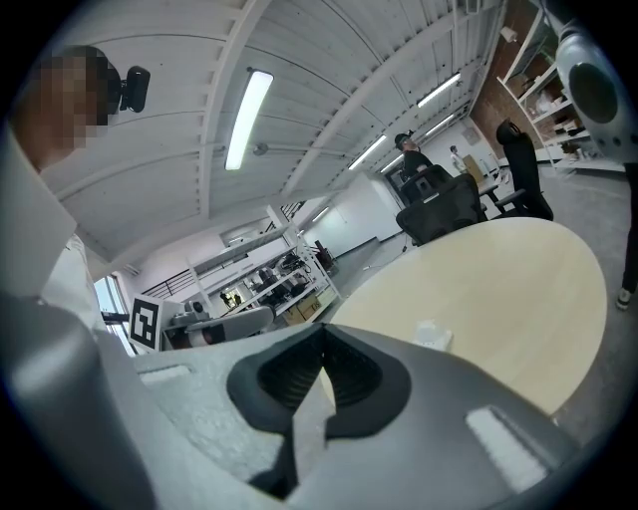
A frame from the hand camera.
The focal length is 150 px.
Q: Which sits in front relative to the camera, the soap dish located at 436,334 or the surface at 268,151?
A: The soap dish located at 436,334 is closest.
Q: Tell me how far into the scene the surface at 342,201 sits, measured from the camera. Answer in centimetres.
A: Depth: 471.9 cm.
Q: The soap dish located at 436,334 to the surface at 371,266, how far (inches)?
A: Close to 140.1 in.
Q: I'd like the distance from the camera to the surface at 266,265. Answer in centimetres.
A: Around 261.0 cm.
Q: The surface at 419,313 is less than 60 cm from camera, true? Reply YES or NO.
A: YES
